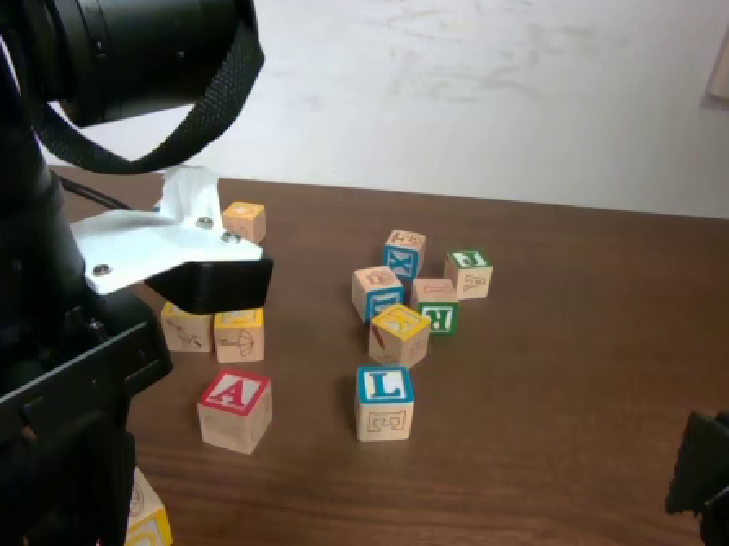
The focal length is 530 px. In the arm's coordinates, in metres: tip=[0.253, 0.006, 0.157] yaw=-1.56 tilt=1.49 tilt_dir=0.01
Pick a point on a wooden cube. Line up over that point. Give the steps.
Wooden cube: at (400, 328)
Spot straight below the gripper: below the image
Error right in the image ≈ 0.021 m
Error up in the image ≈ 0.215 m
Image right, in the arm's axes = (cos(yaw), sin(yaw)) = (cos(-1.56), sin(-1.56)) = (0.011, -1.000)
Image up, in the arm's axes = (-sin(yaw), cos(yaw)) = (1.000, 0.011)
Move = error right × image right + error up × image up = 0.021 × (0.011, -1.000) + 0.215 × (1.000, 0.011) = (0.215, -0.019) m
Goal = tip + move = (0.253, 0.006) + (0.215, -0.019) = (0.468, -0.013) m
Length of the move = √(0.215² + (-0.019)²) = 0.216 m
Already lined up (within 0.02 m)? 0.216 ≥ 0.02, so no
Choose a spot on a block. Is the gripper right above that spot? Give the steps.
Block: at (237, 398)
Spot straight below the gripper: below the image
Error right in the image ≈ -0.069 m
Error up in the image ≈ 0.144 m
Image right, in the arm's axes = (cos(yaw), sin(yaw)) = (cos(-1.56), sin(-1.56)) = (0.011, -1.000)
Image up, in the arm's axes = (-sin(yaw), cos(yaw)) = (1.000, 0.011)
Move = error right × image right + error up × image up = -0.069 × (0.011, -1.000) + 0.144 × (1.000, 0.011) = (0.143, 0.071) m
Goal = tip + move = (0.253, 0.006) + (0.143, 0.071) = (0.396, 0.077) m
Length of the move = √(0.143² + 0.071²) = 0.160 m
Lined up (within 0.02 m)? 0.160 ≥ 0.02, so no
